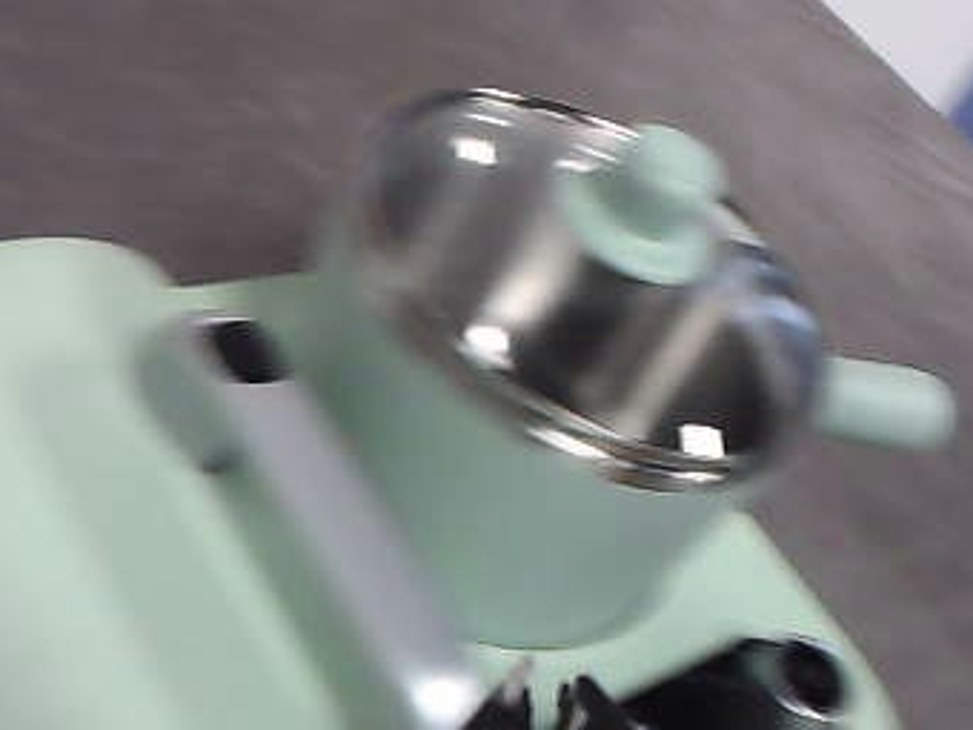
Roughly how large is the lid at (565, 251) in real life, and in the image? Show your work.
Actual size ≈ 14.9 cm
Edge pixels: (393, 120), (798, 430)
Size in the image = √((798 - 393)² + (430 - 120)²) = 510 px
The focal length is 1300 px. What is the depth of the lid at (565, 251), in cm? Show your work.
Distance = focal length · actual size / size in the image = 1300 · 14.9 / 510 = 38.0 cm
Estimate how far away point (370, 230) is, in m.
0.351
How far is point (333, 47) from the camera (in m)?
0.686
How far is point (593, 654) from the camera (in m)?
0.402
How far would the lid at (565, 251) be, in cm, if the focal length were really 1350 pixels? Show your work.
Distance = focal length · actual size / size in the image = 1350 · 14.9 / 510 = 39.4 cm
